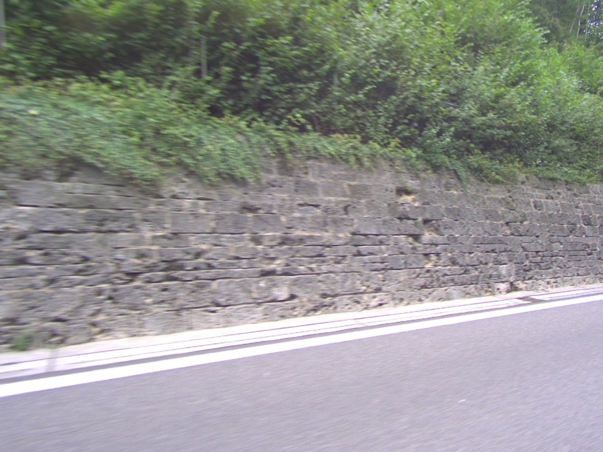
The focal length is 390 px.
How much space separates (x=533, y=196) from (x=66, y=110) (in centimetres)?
1046

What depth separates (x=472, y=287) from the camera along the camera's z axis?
26.9 ft

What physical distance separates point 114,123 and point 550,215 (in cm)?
1046

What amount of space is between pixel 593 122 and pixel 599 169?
5.73ft

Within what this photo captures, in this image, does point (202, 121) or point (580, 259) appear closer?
point (202, 121)

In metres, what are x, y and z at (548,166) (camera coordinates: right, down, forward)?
(6.98, -1.61, 10.91)

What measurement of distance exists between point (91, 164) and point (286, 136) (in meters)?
3.02

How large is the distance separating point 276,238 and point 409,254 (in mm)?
2866

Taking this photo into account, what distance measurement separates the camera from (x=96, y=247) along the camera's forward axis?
506 centimetres

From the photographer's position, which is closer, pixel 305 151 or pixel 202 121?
pixel 202 121

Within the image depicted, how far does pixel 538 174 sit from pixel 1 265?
457 inches

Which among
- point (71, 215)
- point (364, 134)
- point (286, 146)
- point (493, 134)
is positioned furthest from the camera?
point (493, 134)

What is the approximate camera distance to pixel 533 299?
7744mm

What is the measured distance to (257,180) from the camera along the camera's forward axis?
21.0ft

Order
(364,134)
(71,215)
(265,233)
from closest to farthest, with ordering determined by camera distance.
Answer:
1. (71,215)
2. (265,233)
3. (364,134)

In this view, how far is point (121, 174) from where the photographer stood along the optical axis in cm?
541

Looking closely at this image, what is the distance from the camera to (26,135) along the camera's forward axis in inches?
195

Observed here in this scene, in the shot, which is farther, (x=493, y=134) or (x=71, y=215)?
(x=493, y=134)

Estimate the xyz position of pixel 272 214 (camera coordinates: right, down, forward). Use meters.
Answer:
(-0.47, -0.18, 6.35)

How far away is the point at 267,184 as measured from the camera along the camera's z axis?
647 centimetres

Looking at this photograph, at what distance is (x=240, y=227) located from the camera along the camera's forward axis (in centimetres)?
604

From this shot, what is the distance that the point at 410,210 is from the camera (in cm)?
789

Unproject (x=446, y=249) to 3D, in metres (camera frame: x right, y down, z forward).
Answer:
(3.01, 0.46, 8.06)
